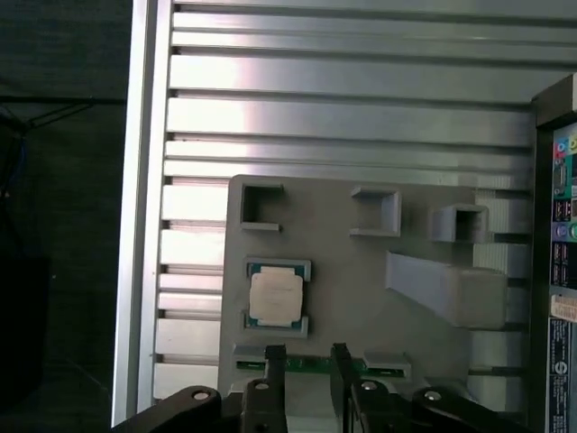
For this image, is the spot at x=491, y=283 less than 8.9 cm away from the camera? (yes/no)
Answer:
no
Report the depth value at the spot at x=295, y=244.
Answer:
About 31.4 cm.
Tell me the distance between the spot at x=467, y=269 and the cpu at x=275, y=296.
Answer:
Around 16.0 cm.
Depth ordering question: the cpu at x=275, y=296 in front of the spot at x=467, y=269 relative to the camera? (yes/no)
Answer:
no
